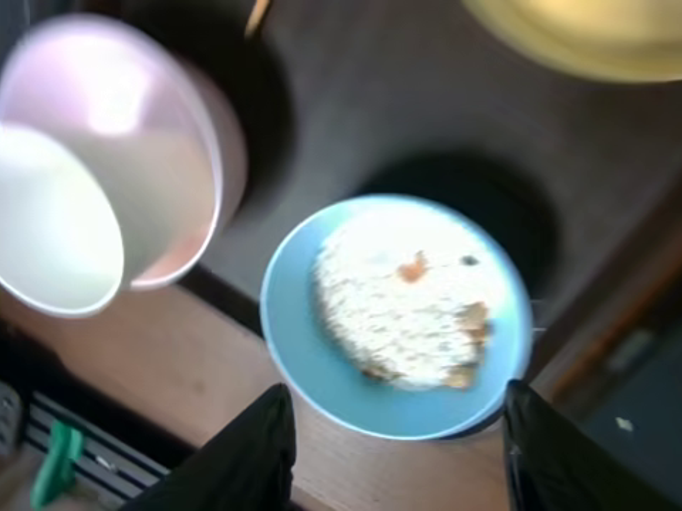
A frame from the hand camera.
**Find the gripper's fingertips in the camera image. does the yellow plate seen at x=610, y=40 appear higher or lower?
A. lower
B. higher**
B. higher

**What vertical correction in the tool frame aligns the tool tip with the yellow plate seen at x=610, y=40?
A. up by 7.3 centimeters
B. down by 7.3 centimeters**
A. up by 7.3 centimeters

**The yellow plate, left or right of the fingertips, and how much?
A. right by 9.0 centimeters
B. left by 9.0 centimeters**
A. right by 9.0 centimeters

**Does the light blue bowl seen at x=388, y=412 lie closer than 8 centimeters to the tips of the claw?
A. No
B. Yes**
A. No

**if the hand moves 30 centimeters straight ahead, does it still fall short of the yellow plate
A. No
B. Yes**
A. No

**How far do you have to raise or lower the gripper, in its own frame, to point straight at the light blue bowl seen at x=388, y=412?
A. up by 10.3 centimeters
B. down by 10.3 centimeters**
B. down by 10.3 centimeters

